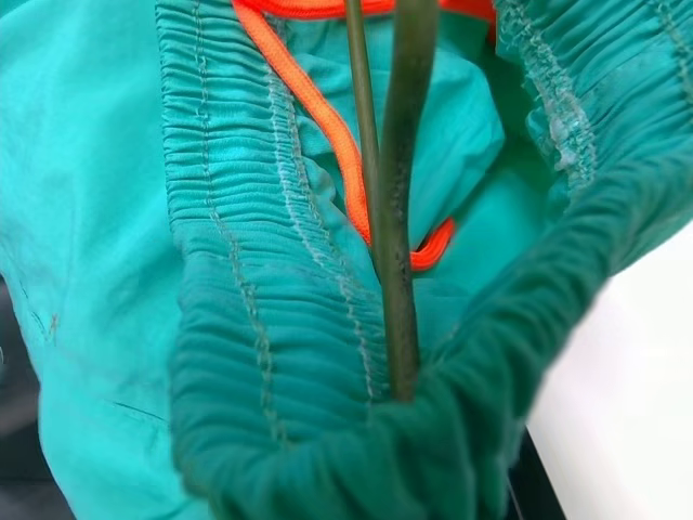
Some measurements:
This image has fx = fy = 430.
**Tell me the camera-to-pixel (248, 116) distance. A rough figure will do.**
I'd estimate 4 inches.

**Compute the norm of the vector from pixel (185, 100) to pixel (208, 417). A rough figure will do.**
The distance is about 3 inches.

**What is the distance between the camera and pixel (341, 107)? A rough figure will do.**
4 inches from the camera.

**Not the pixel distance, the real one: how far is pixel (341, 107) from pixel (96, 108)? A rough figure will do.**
~2 inches

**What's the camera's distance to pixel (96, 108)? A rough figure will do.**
Around 4 inches.

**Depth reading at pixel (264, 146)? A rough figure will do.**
Its depth is about 4 inches.

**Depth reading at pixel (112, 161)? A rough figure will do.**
Around 4 inches.

